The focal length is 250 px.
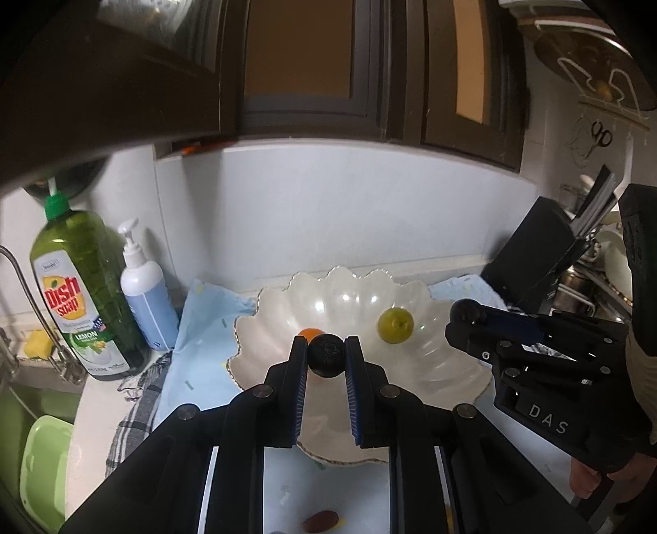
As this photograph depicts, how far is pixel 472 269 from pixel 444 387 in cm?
32.2

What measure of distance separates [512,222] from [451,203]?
23.5 cm

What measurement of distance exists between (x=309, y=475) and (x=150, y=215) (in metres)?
0.35

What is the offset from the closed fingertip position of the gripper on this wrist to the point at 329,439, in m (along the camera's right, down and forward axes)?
(0.004, 0.111, 0.065)

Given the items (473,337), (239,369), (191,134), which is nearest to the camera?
(473,337)

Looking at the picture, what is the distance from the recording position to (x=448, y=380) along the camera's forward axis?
0.817ft

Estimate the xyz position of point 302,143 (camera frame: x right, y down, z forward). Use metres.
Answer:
(-0.029, -0.169, 0.283)

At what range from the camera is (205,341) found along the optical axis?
31.6cm

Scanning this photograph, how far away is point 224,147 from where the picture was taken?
25.9 cm

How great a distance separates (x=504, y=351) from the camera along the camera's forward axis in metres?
0.10

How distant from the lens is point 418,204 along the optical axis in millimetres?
372

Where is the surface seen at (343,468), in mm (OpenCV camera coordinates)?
(17, 179, 189)

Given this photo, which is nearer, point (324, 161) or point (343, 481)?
point (343, 481)

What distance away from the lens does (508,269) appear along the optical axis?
15.83 inches

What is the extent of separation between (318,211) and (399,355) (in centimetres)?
22.1

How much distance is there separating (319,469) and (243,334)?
0.16m

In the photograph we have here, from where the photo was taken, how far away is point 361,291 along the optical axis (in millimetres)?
370

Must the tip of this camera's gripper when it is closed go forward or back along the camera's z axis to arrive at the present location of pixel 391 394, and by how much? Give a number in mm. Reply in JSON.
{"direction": "back", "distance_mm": 58}

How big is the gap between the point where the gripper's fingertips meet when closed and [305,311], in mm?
219

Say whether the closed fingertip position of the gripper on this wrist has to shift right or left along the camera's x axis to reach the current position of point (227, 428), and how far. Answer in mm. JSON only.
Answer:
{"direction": "left", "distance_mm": 26}

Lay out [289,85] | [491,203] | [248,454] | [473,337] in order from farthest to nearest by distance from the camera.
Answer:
[491,203] → [289,85] → [473,337] → [248,454]

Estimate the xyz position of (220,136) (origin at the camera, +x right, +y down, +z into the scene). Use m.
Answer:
(-0.129, -0.175, 0.255)

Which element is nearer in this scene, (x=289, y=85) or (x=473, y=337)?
(x=473, y=337)

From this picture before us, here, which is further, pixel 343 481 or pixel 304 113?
pixel 304 113

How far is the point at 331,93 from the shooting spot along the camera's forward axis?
0.37 m

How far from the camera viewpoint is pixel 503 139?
1.374 feet

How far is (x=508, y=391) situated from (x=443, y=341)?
0.779ft
